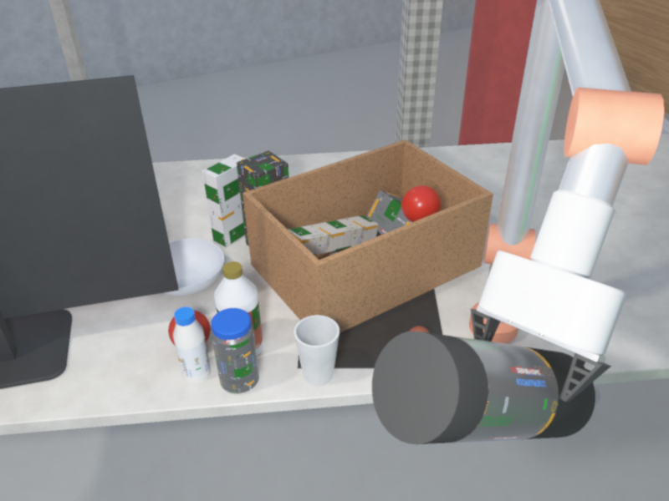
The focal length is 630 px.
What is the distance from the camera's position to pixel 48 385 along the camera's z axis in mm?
1023

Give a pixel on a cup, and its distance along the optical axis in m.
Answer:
(317, 356), 0.961 m

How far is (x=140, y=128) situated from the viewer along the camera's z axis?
89.9 centimetres

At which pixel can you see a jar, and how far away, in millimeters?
[235,350], 940 millimeters

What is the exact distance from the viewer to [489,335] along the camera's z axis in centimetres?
63.0

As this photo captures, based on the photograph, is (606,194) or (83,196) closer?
(606,194)

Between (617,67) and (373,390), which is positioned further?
(617,67)

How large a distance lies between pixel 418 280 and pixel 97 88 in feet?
2.066

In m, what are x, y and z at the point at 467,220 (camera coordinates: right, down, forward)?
(0.242, -0.054, 1.149)

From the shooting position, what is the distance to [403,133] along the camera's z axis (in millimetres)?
2381

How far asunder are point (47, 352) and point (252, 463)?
0.996m

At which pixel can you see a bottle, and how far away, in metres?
(475, 391), 0.482 metres

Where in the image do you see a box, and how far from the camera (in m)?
(224,200), 1.258 m

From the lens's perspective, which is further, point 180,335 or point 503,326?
point 503,326

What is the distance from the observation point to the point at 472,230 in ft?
3.853

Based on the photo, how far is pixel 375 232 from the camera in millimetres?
1292

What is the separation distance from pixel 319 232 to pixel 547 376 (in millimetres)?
683

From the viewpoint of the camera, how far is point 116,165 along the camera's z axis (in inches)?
36.38

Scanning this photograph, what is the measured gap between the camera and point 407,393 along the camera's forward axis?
1.643 ft

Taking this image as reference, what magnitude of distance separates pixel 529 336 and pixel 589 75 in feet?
1.972

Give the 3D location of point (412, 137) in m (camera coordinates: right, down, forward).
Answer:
(0.298, -0.431, 2.396)
